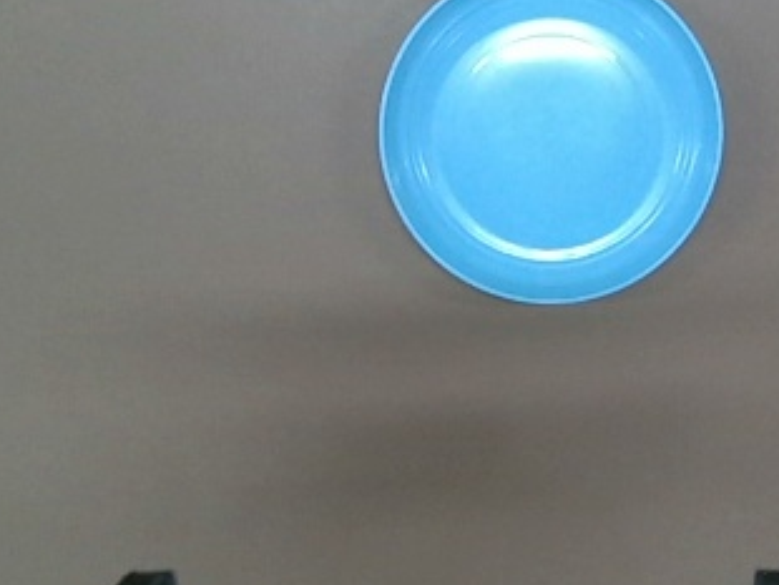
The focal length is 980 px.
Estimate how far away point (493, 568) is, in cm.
61.6
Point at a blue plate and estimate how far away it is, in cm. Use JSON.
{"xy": [551, 134], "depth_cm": 57.6}
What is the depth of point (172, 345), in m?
0.59
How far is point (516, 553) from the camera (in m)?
0.61
